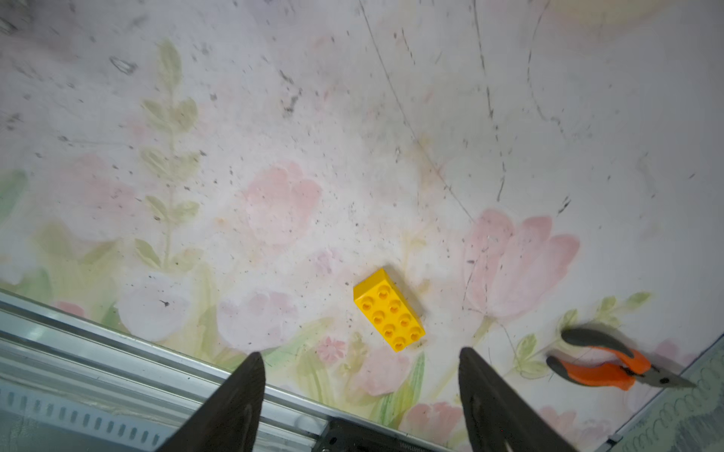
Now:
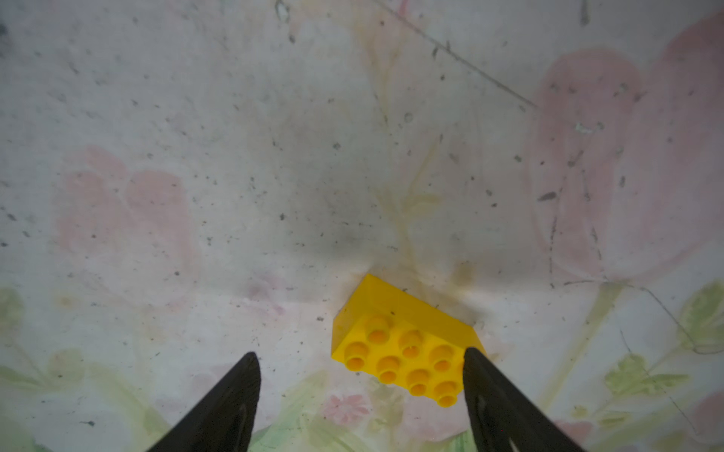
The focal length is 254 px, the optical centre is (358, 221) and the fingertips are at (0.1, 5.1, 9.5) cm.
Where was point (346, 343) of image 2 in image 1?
[365, 295]
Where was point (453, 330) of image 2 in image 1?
[413, 312]
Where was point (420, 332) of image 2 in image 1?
[400, 302]
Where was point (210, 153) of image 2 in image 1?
[341, 185]
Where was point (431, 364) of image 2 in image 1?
[399, 321]
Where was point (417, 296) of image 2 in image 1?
[399, 289]
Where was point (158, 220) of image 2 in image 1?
[299, 202]
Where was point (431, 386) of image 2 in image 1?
[394, 335]
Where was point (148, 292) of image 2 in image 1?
[268, 234]
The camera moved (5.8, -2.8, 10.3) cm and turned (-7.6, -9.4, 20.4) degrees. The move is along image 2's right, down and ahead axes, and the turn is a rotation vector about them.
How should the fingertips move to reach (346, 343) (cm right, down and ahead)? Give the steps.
In image 1: (365, 295)
Lens distortion: small
Corrected for the turn = (365, 295) rotated by (7.6, 9.4, -20.4) degrees = (425, 247)
Parallax in y = 247 - 343 = -96 px
Pixels from centre = 247 - 221 = 26 px
Depth = (focal length * move down - pixels from centre * move ahead) / parallax = (254 * (-2.8) - 26 * 10.3) / (-96) = (-711.2 - 267.8) / (-96) = -979 / (-96) = 10.2 cm
Right of the camera ≈ -0.5 cm
Down from the camera ≈ 4.6 cm
From the fingertips = (right, down, depth) - fingertips = (-0.5, 4.6, 10.2) - (0.1, 5.1, 9.5) = (-0.6, -0.5, 0.7) cm
Would the fingertips close on that exact spot? maybe
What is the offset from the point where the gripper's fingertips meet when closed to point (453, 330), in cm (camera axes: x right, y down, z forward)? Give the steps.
In image 1: (413, 312)
Lens distortion: small
Corrected for the turn = (413, 312) rotated by (7.6, 9.4, -20.4) degrees = (479, 248)
Parallax in y = 248 - 330 = -82 px
Pixels from centre = 248 - 221 = 27 px
Depth = (focal length * move down - pixels from centre * move ahead) / parallax = (254 * (-2.8) - 27 * 10.3) / (-82) = (-711.2 - 278.1) / (-82) = -989.3 / (-82) = 12.1 cm
Right of the camera ≈ 4.5 cm
Down from the camera ≈ 4.8 cm
From the fingertips = (right, down, depth) - fingertips = (4.5, 4.8, 12.1) - (0.1, 5.1, 9.5) = (4.4, -0.3, 2.6) cm
Would the fingertips close on that exact spot? no
